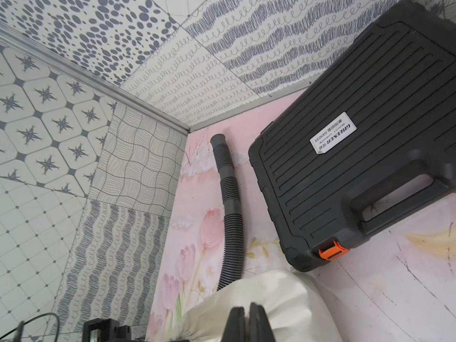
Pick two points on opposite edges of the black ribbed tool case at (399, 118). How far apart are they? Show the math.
Real span ≈ 27.6 cm
Edges: (356, 38), (442, 196)
Span in the image = sqrt((442 - 356)^2 + (196 - 38)^2) = 180 px
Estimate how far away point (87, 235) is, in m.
0.70
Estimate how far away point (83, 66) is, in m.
0.68
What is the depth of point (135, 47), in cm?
57.6
